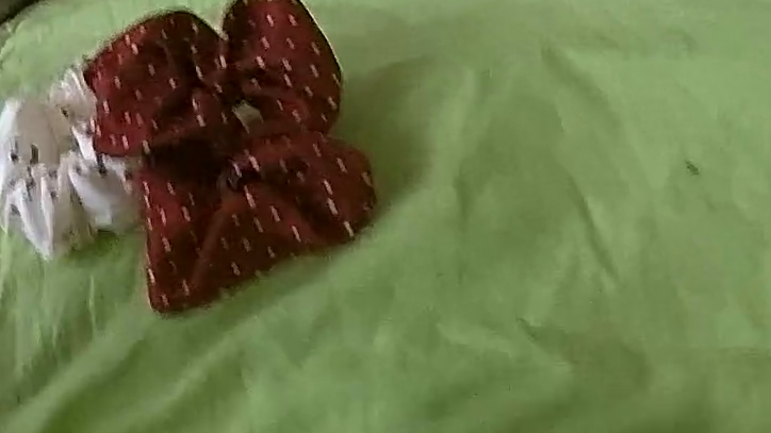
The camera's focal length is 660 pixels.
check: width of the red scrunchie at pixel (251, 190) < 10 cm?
Yes.
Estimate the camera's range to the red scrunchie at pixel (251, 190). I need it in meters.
0.177 m.
